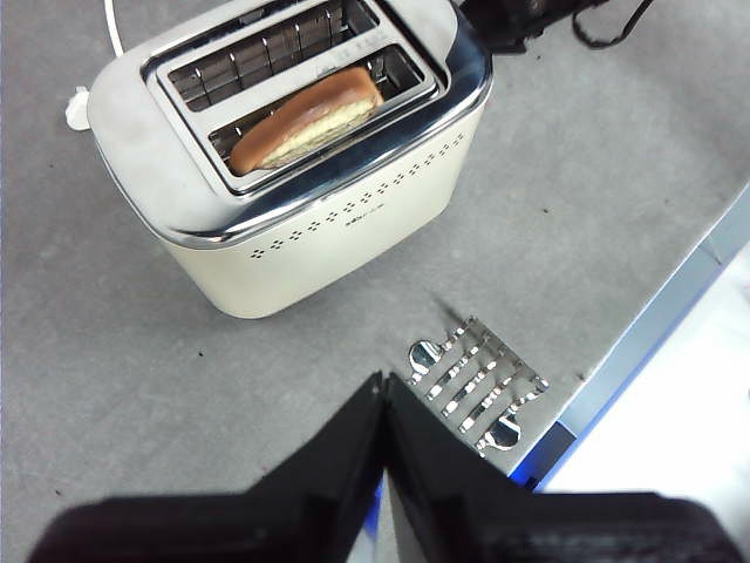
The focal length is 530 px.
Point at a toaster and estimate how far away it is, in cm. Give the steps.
Location: (261, 237)
Edge pixels: (139, 215), (473, 34)
Apparent size = sqrt((473 - 139)^2 + (215 - 34)^2) = 380 px
Actual size ≈ 24.1 cm
Depth = focal length * actual size / apparent size = 530 * 24.1 / 380 = 33.6 cm
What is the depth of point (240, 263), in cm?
33.5
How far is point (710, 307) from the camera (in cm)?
50.4
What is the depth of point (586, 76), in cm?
57.6
